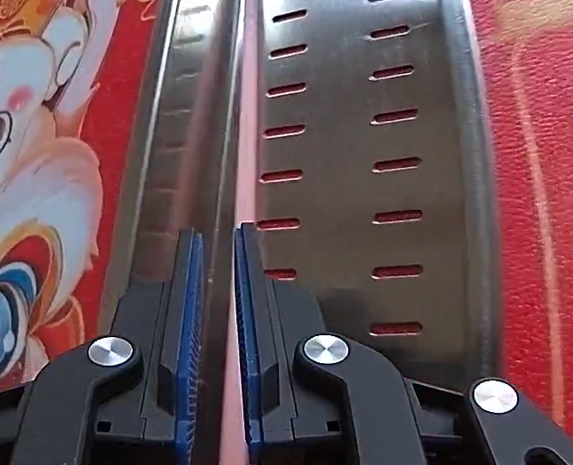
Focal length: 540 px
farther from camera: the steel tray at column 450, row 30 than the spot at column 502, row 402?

Yes.

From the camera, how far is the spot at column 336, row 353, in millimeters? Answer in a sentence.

The z-distance from the camera to the spot at column 336, row 353 is 84 mm.

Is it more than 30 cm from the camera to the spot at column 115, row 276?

No.

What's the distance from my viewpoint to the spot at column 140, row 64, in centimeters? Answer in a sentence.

From the viewpoint of this photo, the spot at column 140, row 64 is 21.6 cm away.

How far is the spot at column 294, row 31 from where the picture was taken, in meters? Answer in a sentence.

The camera sees the spot at column 294, row 31 at a depth of 0.186 m.

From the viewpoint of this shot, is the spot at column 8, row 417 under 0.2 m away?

Yes.

